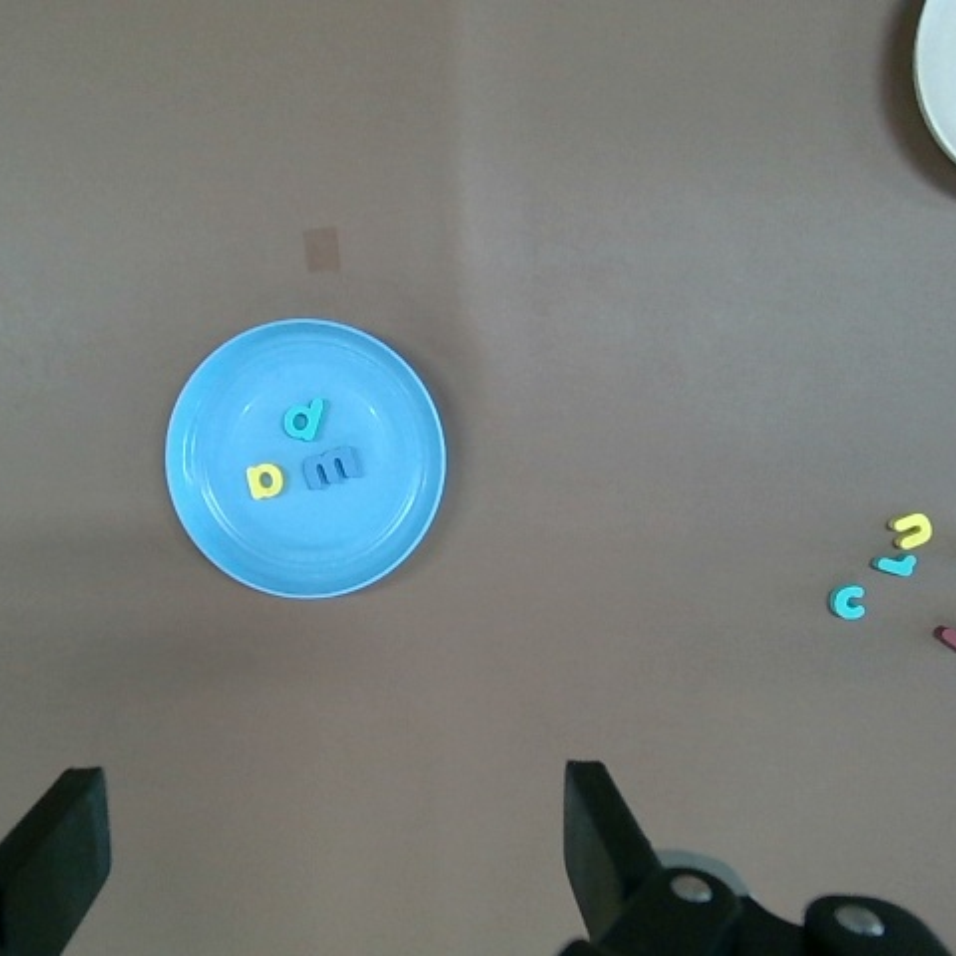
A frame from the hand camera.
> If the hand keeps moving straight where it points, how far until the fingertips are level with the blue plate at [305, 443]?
40.4 centimeters
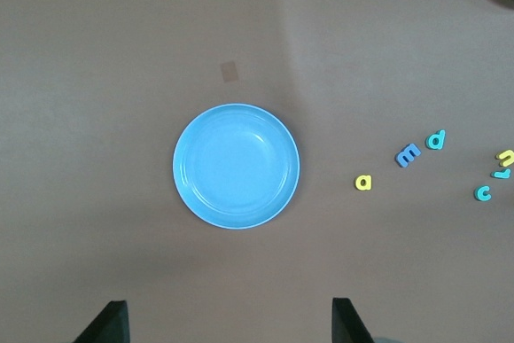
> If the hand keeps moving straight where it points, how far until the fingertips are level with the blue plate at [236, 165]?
39.7 centimeters
